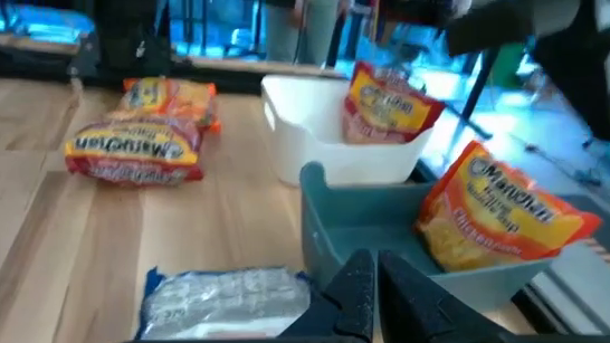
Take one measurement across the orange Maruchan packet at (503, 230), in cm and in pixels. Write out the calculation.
Real size ~ 12.5 cm
Endpoints: (434, 188), (545, 257)
Apparent size = sqrt((545 - 434)**2 + (257 - 188)**2) = 131 px
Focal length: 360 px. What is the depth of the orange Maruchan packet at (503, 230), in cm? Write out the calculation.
Depth = focal length * real size / apparent size = 360 * 12.5 / 131 = 34.4 cm
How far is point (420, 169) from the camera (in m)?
0.483
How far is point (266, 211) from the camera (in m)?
0.374
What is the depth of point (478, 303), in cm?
29.2
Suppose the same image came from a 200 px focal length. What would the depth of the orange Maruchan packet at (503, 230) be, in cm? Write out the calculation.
Depth = focal length * real size / apparent size = 200 * 12.5 / 131 = 19.1 cm
